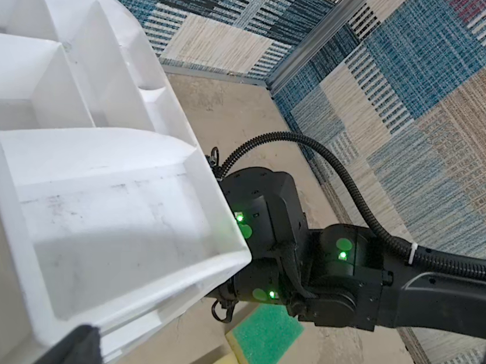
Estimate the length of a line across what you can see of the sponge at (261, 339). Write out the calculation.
Actual size ~ 7.2 cm
Edge pixels: (243, 320), (280, 358)
Size in pixels = sqrt((280 - 243)**2 + (358 - 320)**2) = 53 px
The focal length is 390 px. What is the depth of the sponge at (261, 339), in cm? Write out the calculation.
Distance from the camera = focal length * actual size / size in pixels = 390 * 7.2 / 53 = 53.0 cm
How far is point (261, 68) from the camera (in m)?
0.962
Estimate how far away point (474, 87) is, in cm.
77.8
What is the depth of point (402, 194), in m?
0.868
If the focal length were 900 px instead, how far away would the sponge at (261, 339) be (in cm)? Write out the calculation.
Distance from the camera = focal length * actual size / size in pixels = 900 * 7.2 / 53 = 122.3 cm
